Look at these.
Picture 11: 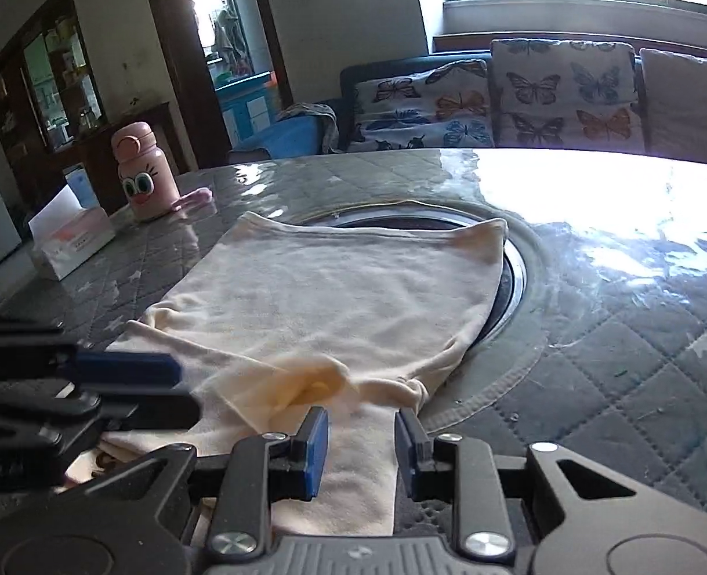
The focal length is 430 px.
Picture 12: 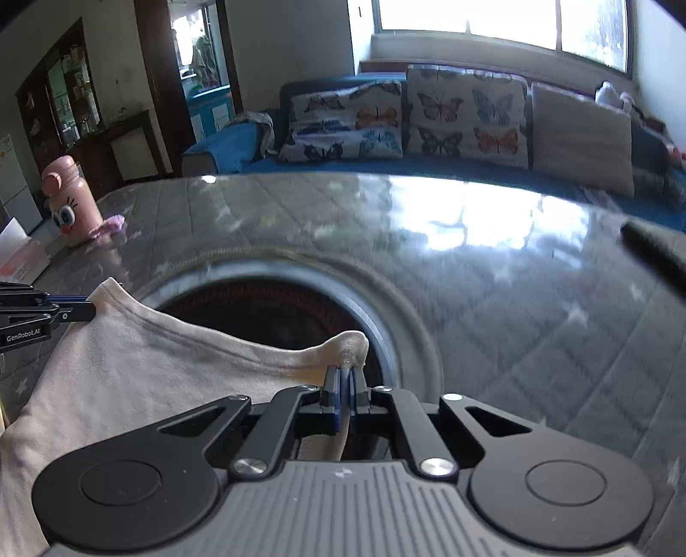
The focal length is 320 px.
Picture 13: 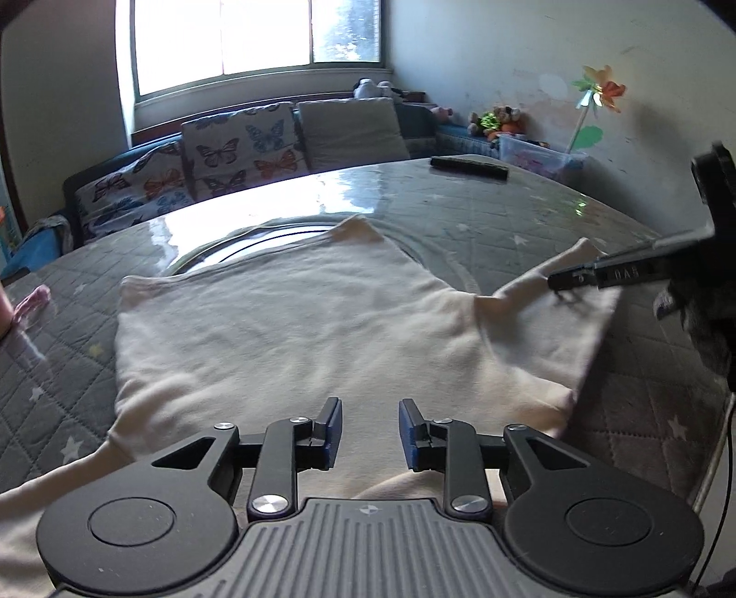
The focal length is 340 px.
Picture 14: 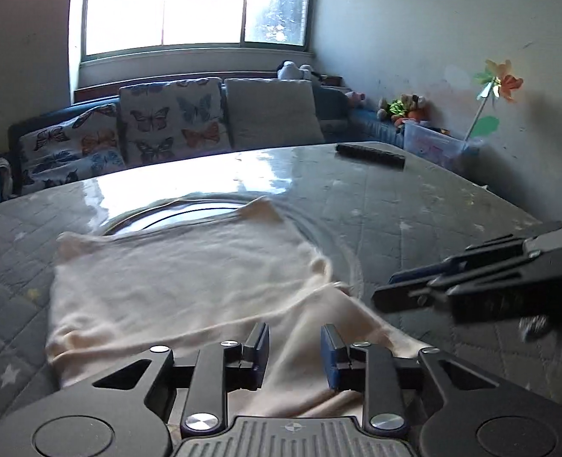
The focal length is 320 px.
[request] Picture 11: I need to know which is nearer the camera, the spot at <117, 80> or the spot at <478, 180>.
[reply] the spot at <478, 180>
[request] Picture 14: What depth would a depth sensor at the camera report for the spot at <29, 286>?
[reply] 260 millimeters
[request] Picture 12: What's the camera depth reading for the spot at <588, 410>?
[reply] 152 millimeters
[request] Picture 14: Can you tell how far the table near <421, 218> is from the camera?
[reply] 438 millimeters
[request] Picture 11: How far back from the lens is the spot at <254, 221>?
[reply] 449 millimeters
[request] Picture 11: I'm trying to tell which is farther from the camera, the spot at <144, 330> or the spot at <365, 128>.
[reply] the spot at <365, 128>
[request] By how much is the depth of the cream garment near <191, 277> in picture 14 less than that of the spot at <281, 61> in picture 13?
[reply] 1705 millimeters
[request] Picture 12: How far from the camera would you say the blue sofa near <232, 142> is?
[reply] 1274 millimeters
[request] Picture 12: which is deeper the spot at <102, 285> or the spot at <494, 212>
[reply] the spot at <494, 212>
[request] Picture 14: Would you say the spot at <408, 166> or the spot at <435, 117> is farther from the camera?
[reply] the spot at <435, 117>
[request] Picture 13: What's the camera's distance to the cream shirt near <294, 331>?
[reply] 248 millimeters
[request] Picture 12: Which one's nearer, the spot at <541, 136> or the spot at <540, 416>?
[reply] the spot at <540, 416>
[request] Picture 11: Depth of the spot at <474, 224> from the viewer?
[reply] 354 millimeters
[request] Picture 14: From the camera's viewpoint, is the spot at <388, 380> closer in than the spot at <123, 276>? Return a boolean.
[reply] true
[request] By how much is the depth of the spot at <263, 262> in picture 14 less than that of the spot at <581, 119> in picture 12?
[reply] 682 millimeters
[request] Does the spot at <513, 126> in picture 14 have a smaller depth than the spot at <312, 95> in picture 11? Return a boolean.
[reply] true
